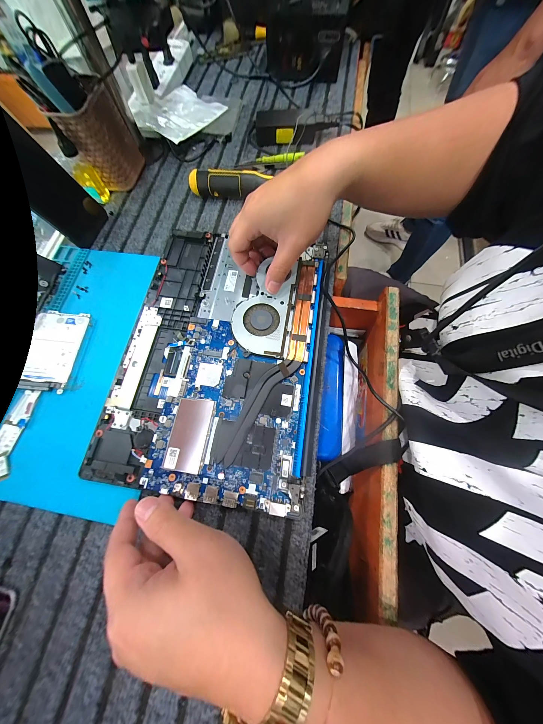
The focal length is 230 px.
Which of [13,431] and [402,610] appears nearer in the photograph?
[13,431]

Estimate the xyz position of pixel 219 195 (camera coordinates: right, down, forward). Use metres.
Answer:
(-0.088, -0.280, 0.388)

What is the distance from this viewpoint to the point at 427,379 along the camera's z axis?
10.97 inches

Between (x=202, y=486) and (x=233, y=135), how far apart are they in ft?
1.976

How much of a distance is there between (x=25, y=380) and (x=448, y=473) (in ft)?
1.580

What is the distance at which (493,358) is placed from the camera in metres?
0.197

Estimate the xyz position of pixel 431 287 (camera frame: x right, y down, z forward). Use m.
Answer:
(0.849, -0.397, 1.222)

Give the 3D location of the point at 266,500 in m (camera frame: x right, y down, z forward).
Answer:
(-0.005, 0.142, 0.236)

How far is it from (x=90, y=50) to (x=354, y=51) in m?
0.582

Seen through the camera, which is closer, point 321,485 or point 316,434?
point 316,434

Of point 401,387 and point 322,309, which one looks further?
point 322,309

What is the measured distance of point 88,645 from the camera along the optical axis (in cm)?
21.8

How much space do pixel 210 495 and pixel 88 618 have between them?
160 mm

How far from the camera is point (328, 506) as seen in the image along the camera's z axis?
326mm

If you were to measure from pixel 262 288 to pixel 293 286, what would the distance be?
4.2cm

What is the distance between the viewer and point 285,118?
0.420m

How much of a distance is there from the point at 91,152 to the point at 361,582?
2.276ft

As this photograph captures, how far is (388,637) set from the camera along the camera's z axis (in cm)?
19.1

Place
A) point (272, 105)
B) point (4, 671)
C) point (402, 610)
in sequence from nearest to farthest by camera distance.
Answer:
point (4, 671) → point (402, 610) → point (272, 105)

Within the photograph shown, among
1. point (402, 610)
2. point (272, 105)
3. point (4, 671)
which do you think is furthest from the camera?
point (272, 105)

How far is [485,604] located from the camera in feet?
0.554

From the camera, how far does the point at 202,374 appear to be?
10.95 inches

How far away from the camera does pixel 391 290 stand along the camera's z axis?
0.330 meters
